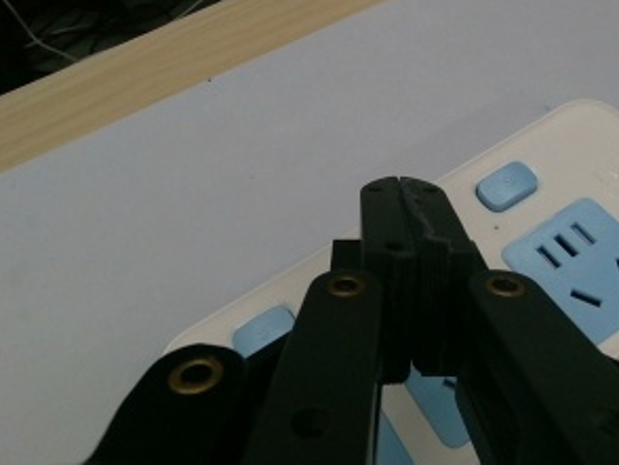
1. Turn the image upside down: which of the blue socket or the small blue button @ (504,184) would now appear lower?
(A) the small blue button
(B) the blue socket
(A)
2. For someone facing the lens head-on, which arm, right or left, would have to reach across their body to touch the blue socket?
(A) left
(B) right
(B)
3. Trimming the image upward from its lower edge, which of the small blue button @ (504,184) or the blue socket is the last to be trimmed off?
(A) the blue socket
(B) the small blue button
(B)
